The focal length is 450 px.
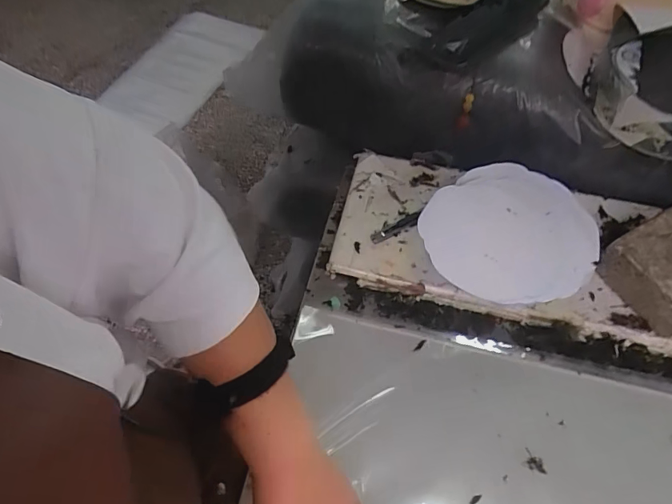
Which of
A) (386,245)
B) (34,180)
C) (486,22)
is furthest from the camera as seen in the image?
(486,22)

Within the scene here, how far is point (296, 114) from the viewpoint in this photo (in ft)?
2.486

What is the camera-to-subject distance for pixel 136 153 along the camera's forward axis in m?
0.271

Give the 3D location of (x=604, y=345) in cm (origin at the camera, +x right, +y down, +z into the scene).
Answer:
(27.1, 9.4, 45.3)

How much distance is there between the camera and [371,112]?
0.656 metres

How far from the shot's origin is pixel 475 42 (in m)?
0.637

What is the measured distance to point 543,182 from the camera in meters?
0.483

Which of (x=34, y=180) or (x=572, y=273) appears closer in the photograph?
(x=34, y=180)

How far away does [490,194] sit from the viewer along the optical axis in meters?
0.466

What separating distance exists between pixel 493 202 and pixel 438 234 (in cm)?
7.1

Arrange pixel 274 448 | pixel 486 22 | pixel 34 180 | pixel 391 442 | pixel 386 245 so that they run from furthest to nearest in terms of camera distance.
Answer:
1. pixel 486 22
2. pixel 386 245
3. pixel 391 442
4. pixel 274 448
5. pixel 34 180

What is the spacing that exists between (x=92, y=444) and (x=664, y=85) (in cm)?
64.8

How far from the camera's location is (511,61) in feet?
1.652

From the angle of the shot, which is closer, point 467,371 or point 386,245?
point 467,371

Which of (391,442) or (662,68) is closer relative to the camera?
(391,442)

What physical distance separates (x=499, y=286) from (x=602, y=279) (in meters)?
0.143

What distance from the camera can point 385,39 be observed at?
1.849ft

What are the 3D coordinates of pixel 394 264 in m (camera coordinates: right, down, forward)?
(0.064, 0.013, 0.485)

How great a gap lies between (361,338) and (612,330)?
0.254 m

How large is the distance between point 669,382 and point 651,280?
0.103 meters

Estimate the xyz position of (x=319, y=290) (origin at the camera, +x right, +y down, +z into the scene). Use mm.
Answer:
(-18, 42, 497)

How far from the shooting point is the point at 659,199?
0.522 m

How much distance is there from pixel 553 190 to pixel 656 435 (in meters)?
0.250
